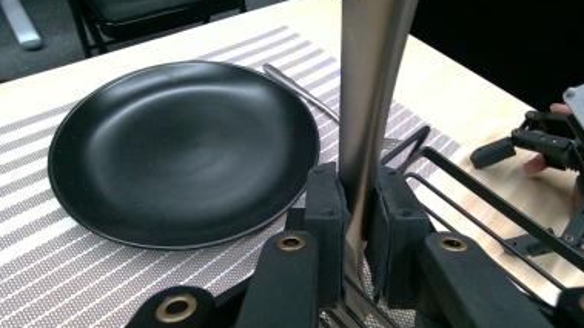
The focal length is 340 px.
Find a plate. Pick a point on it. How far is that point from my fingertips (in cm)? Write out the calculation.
Where the fingertips would meet: pixel (353, 197), depth ~ 11.4 cm
Plate: pixel (182, 153), depth ~ 29.2 cm
Forward = object depth - fingertip depth = 29.2 - 11.4 = 17.8 cm
Right of the fingertips ~ -13.4 cm
Down from the fingertips ~ -2.7 cm
Distance = sqrt(forward**2 + right**2 + down**2) = sqrt(17.8**2 + (-13.4)**2 + (-2.7)**2) = 22.4 cm
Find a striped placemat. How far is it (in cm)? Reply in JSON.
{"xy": [79, 279], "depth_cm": 22.3}
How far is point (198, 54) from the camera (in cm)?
39.2
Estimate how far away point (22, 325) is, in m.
0.20
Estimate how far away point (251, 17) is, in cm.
46.0
